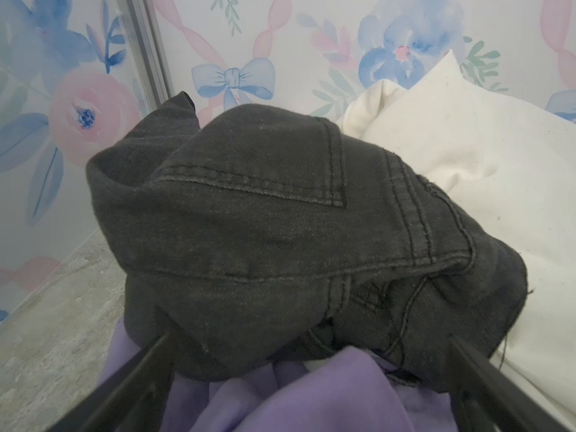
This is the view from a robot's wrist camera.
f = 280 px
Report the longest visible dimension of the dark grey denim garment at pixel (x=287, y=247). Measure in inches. It's 8.1 inches long.
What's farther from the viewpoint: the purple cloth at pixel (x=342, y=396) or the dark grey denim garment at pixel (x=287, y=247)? I think the dark grey denim garment.
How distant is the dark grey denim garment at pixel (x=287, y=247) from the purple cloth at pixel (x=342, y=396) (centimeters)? They're about 6.1 centimeters apart.
